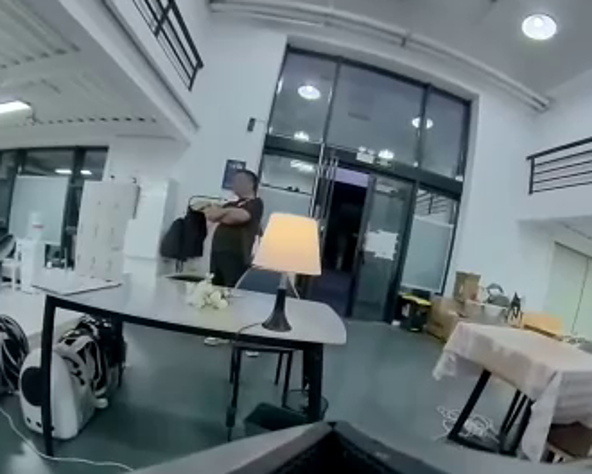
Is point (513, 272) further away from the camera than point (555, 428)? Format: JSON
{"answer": true}

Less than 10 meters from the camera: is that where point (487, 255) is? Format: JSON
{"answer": true}

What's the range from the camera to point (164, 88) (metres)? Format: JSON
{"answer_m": 2.91}

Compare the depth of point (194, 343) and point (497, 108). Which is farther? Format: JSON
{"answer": "point (497, 108)"}

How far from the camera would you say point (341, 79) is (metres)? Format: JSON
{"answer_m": 4.45}

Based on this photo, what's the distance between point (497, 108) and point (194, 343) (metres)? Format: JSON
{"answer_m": 6.05}

